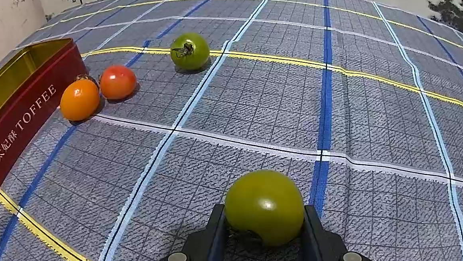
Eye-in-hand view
[request] depth of the green tomato seen at (263, 202)
[reply] 100 mm
[request] Tell me the width of the green tomato seen at (263, 202) in the real world.
[reply] 36 mm
[request] distance camera the red tomato seen at (117, 82)
[reply] 178 mm
